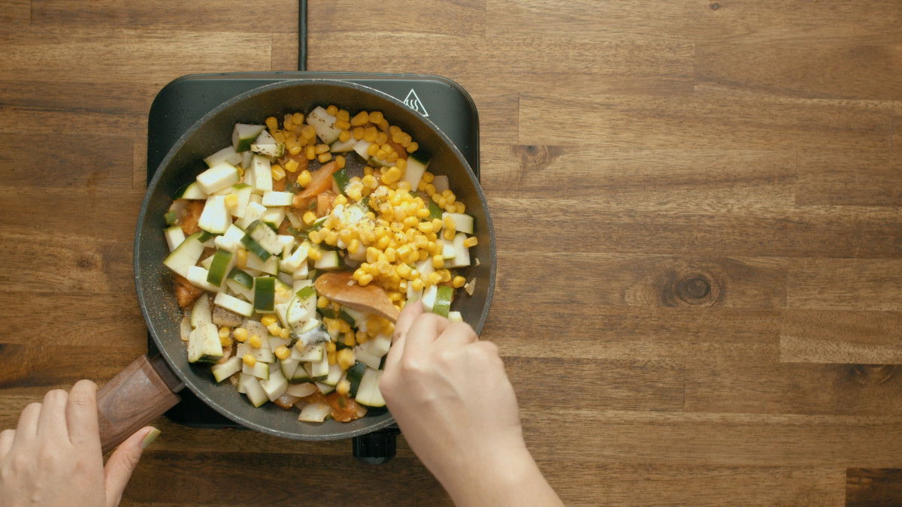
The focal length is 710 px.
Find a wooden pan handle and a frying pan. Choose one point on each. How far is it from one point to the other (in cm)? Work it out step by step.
Wooden pan handle: at (135, 399), depth ≈ 52.5 cm
Frying pan: at (157, 279), depth ≈ 57.5 cm
Difference across the image ≈ 8.7 cm
Depth difference = 57.5 - 52.5 = 5.0 cm
Distance = √(difference across the image² + depth difference²) = √(8.7² + 5.0²) = 10.0 cm
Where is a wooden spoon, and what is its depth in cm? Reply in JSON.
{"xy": [356, 294], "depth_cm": 56.2}
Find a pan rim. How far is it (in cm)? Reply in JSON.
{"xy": [138, 254], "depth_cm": 52.7}
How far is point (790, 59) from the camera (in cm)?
66.8
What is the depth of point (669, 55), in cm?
66.2
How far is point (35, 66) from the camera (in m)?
0.64
